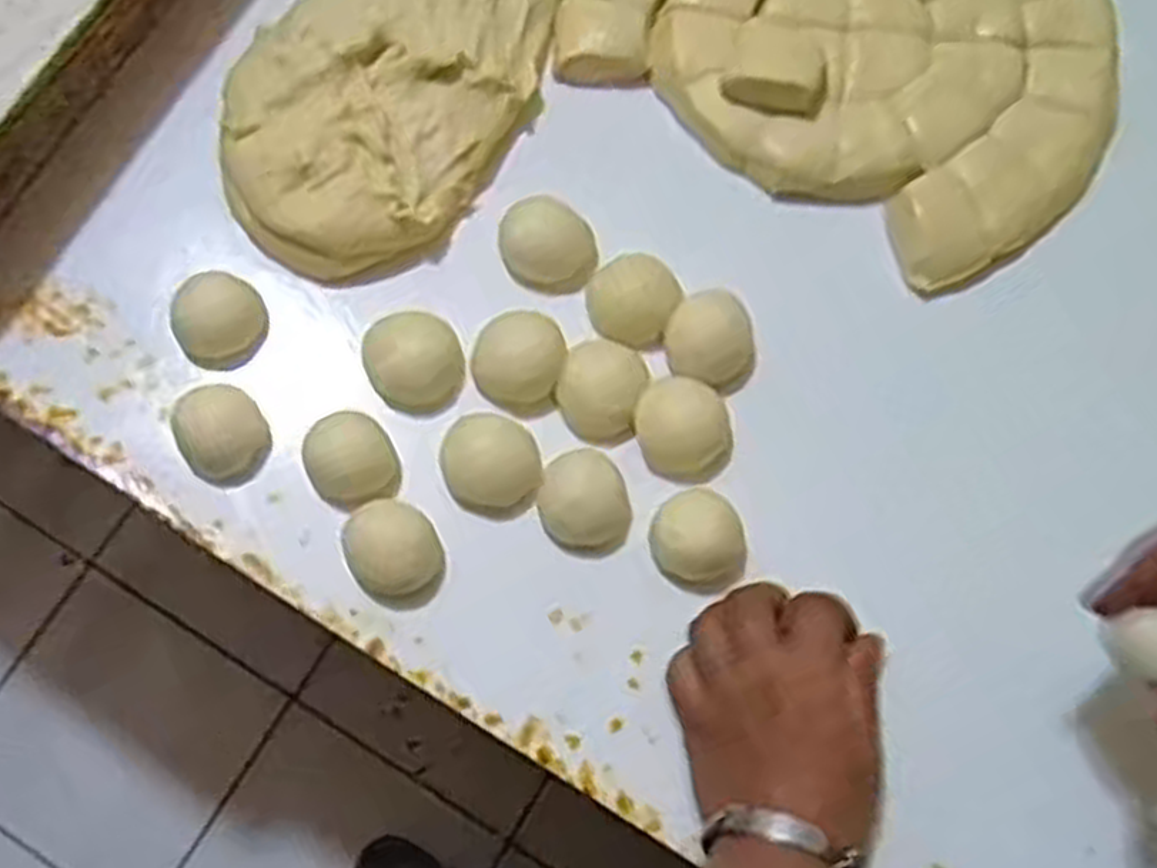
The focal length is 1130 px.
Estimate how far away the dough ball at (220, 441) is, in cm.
58.5
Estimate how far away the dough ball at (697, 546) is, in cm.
56.8
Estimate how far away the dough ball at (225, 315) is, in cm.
59.8
